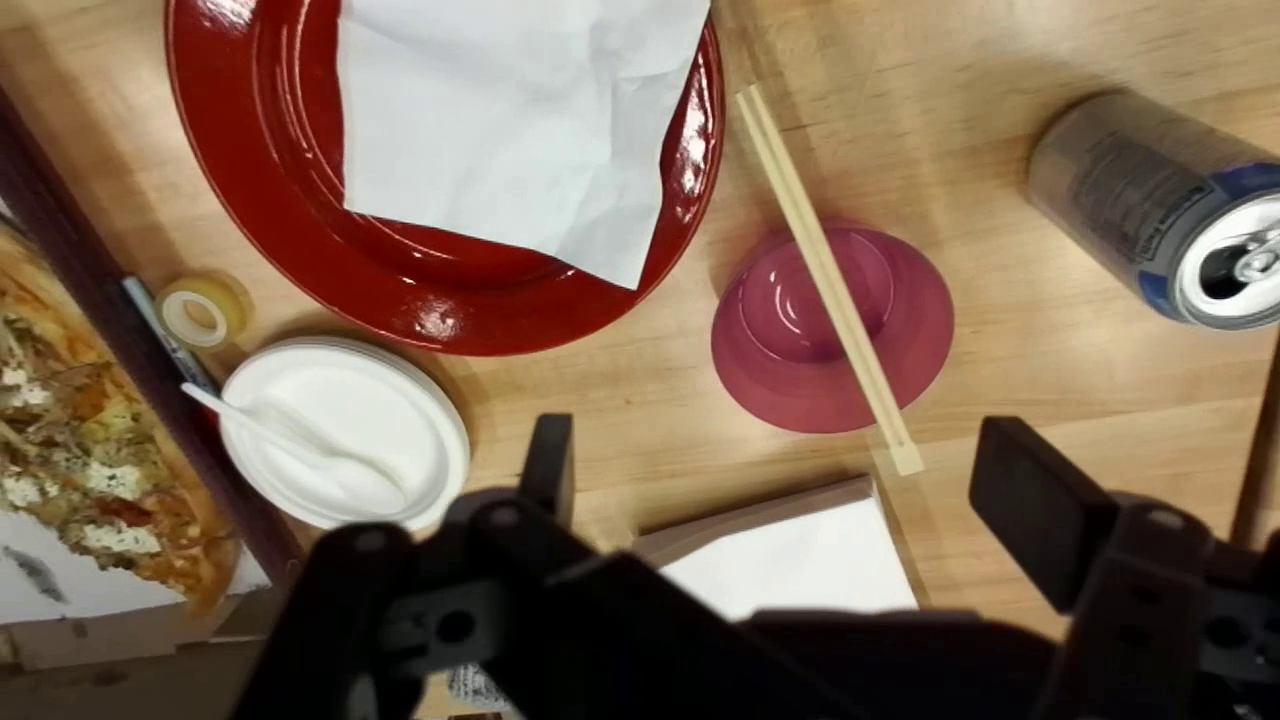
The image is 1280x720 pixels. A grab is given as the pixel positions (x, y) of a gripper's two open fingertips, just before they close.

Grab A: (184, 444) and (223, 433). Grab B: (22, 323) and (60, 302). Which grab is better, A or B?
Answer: A

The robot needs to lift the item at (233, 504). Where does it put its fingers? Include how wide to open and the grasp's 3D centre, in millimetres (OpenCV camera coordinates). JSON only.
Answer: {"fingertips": [[172, 449], [244, 441]], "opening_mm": 47, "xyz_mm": [-266, 52, 451]}

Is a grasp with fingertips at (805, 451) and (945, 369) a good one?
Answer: No

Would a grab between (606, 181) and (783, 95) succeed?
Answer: No

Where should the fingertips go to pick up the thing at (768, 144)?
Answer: [[695, 339], [856, 270]]

